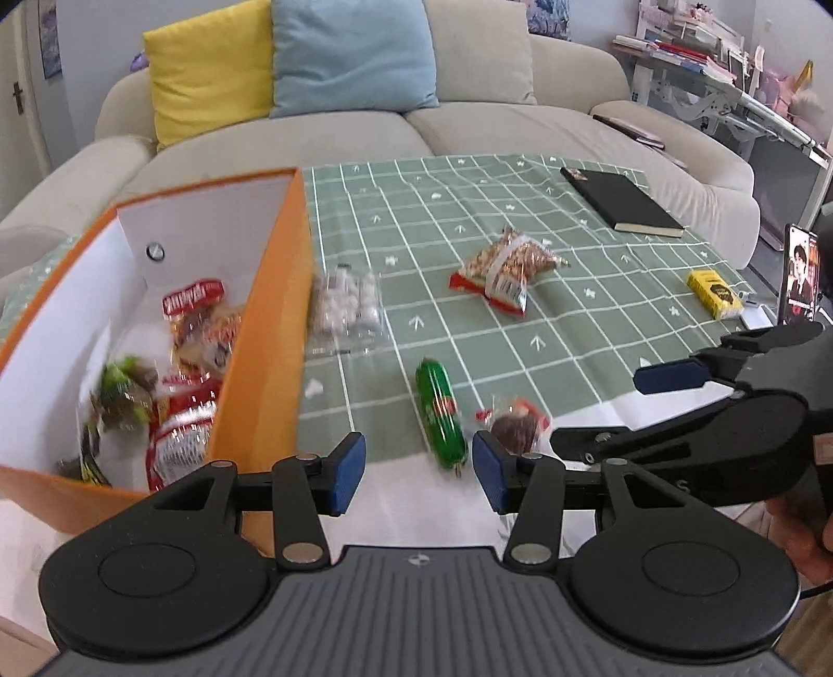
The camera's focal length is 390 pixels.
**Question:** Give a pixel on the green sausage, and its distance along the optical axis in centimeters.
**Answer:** (440, 412), 25 centimetres

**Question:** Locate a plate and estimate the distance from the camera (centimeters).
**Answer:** I can't spot any plate.

